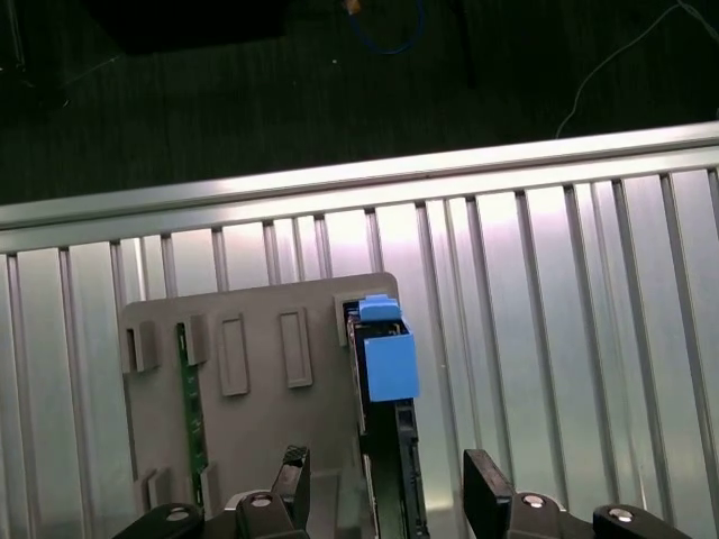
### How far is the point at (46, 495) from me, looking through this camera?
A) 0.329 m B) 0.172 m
A

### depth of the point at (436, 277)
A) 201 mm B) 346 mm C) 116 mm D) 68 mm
B

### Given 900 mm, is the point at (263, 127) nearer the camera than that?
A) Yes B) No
B

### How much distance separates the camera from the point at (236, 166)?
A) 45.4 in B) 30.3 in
A

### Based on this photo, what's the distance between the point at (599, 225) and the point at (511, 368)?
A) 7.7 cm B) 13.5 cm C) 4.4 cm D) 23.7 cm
B

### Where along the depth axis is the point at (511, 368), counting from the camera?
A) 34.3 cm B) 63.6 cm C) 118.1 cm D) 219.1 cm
A

